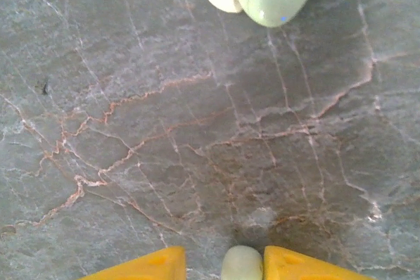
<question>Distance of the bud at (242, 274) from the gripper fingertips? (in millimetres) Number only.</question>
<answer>8</answer>
